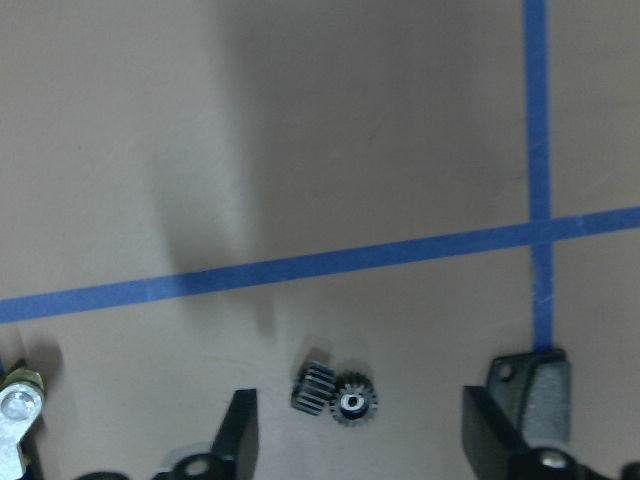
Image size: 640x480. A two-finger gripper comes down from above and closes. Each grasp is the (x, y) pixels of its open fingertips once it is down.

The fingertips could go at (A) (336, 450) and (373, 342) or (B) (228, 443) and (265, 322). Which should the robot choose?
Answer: A

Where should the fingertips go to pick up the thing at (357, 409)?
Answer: [[321, 455], [350, 327]]

